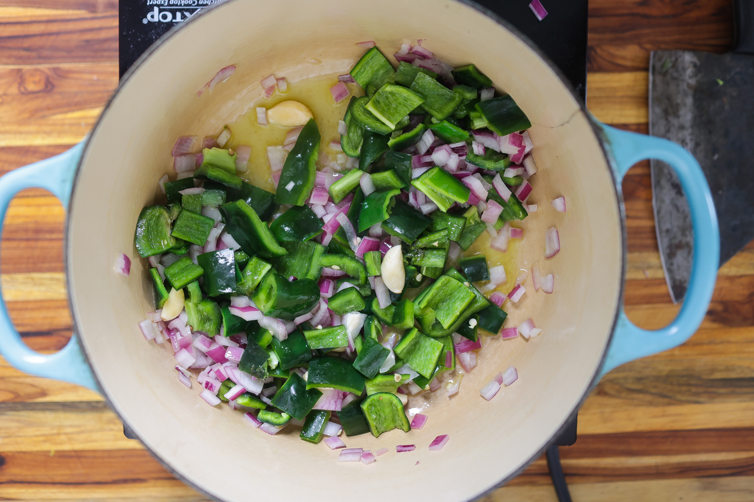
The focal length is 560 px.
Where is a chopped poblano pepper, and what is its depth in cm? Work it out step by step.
Pixel: (300, 167)
Opposite edges: (288, 203), (314, 119)
Size in pixels = sqrt((314 - 288)**2 + (203 - 119)**2) = 88 px
Physical size ~ 5.4 cm
Distance = focal length * physical size / size in pixels = 560 * 5.4 / 88 = 34.4 cm
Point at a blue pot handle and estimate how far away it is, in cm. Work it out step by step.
Pixel: (703, 246)
Opposite edges: (667, 140), (667, 348)
Size in pixels = 348 - 140 = 208 px
Physical size ~ 10.0 cm
Distance = focal length * physical size / size in pixels = 560 * 10.0 / 208 = 26.9 cm
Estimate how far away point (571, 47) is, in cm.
32.3
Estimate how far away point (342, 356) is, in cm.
36.0
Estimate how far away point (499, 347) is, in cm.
36.0
